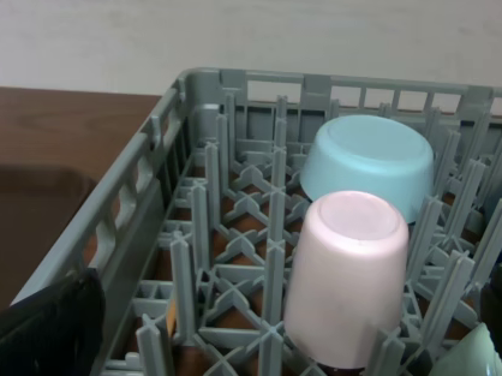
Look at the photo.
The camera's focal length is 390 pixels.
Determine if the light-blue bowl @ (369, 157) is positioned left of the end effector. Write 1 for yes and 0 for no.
0

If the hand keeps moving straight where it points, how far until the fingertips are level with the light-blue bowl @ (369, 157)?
20.0 centimeters

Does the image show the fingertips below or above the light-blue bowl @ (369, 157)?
below

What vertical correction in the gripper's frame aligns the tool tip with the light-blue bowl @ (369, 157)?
down: 5.3 centimeters

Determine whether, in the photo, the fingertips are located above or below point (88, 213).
below

